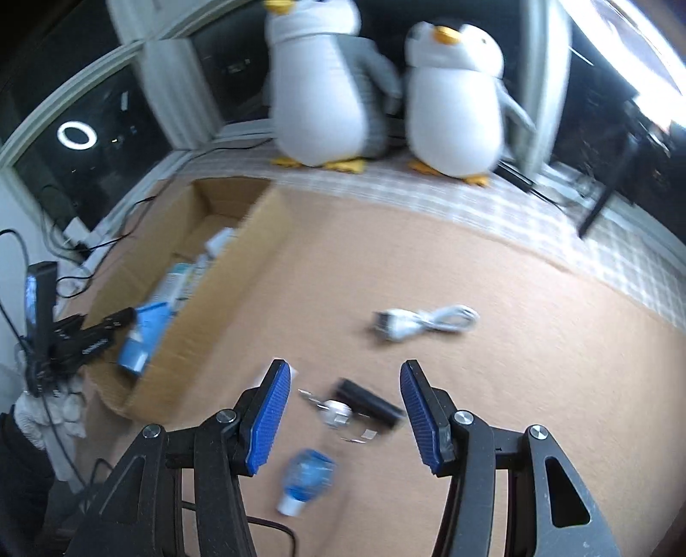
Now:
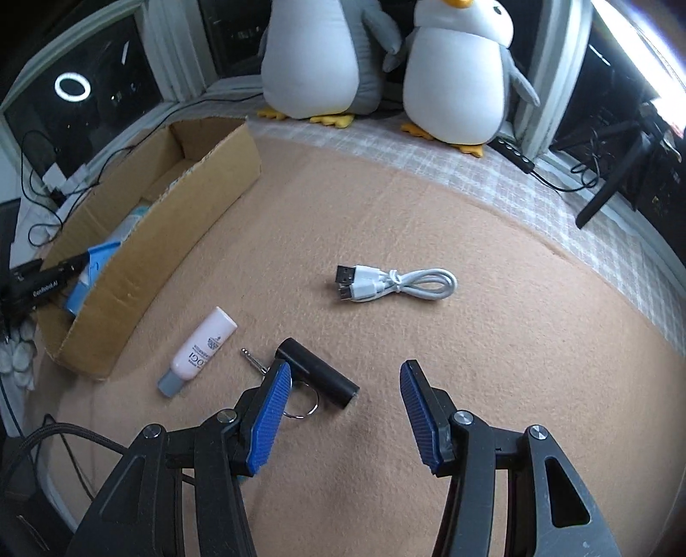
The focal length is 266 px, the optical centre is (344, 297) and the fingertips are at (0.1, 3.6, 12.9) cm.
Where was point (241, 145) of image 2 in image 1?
[274, 206]
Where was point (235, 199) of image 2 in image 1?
[272, 254]
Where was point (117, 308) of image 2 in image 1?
[179, 364]
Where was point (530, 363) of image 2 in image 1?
[544, 373]
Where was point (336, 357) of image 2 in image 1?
[383, 389]
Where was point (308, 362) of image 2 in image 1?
[360, 396]
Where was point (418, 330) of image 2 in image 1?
[447, 358]
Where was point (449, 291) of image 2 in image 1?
[472, 324]
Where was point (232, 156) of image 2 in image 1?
[267, 218]
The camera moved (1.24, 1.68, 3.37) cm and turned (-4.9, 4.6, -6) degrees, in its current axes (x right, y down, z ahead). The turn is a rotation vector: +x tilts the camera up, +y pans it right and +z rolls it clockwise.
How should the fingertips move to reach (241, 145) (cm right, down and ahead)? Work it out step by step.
Same point in image 1: (274, 206)
Lens distortion: too large to triangulate
Estimated depth: about 18.6 cm
Right of the camera: about -8.7 cm
Down from the camera: about -13.0 cm
Offset = (right, down, depth) - fingertips = (-8.7, -13.0, 18.6) - (0.1, 3.6, 12.9) = (-8.8, -16.6, 5.7) cm
If I closed now, would that point be between the fingertips? no
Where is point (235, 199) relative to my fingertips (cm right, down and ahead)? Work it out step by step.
Same point in image 1: (272, 254)
Lens distortion: too large to triangulate
Estimated depth: about 21.7 cm
Right of the camera: about -10.0 cm
Down from the camera: about -9.0 cm
Offset = (right, down, depth) - fingertips = (-10.0, -9.0, 21.7) - (0.1, 3.6, 12.9) = (-10.1, -12.6, 8.8) cm
If I closed now, would that point be between the fingertips? no
